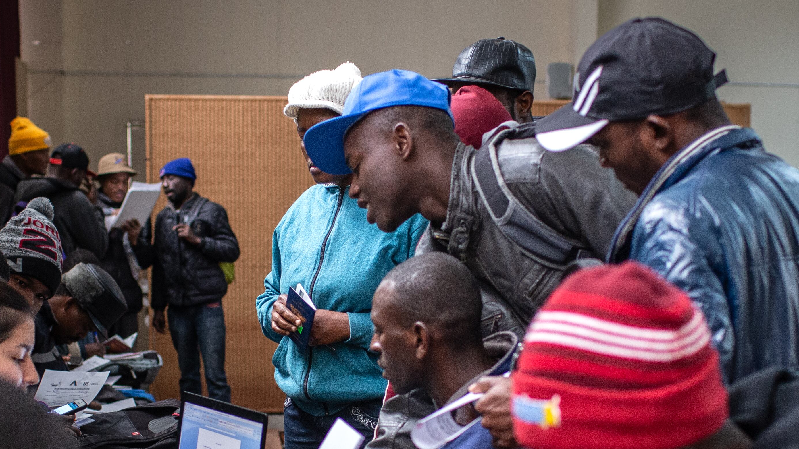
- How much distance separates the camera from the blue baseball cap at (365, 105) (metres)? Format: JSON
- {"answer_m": 2.66}
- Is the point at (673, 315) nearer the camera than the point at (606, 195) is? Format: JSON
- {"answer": true}
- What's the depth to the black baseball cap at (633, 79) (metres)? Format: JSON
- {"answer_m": 2.01}
